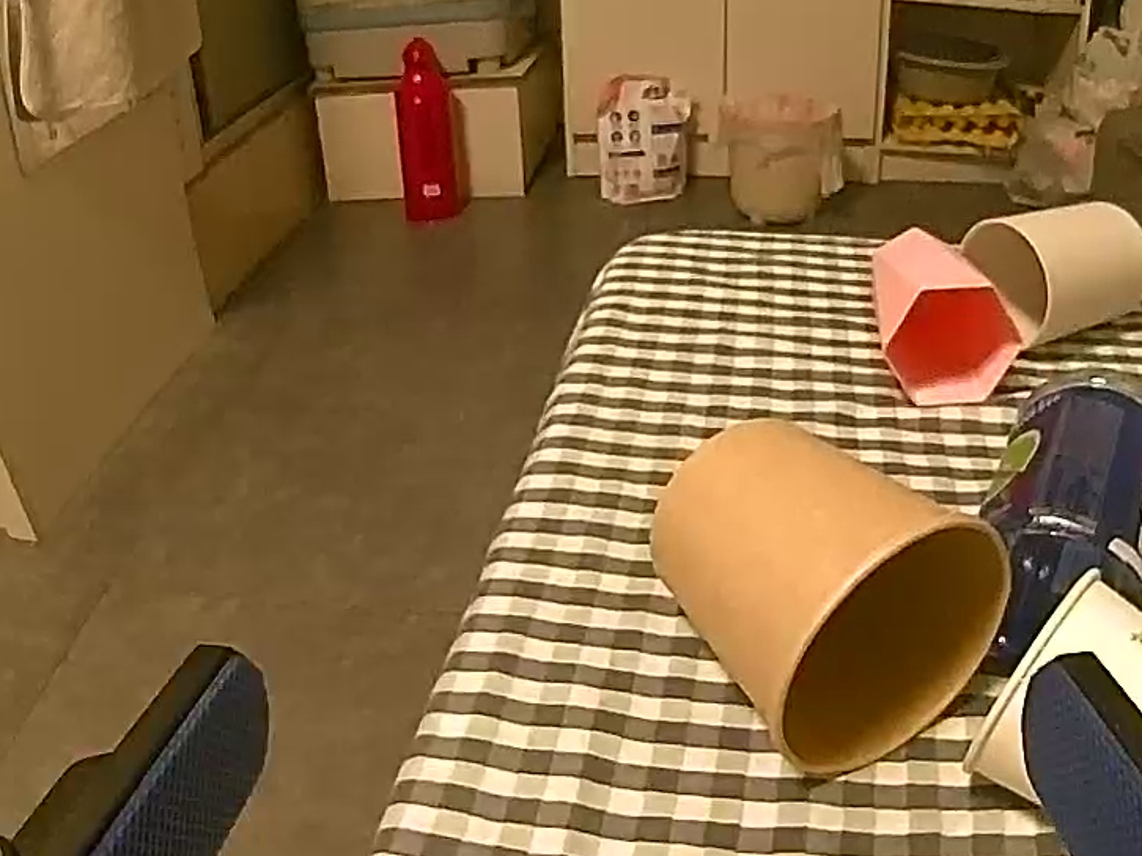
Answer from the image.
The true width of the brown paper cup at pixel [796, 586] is 8 centimetres.
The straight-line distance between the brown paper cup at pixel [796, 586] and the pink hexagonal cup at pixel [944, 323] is 25 centimetres.
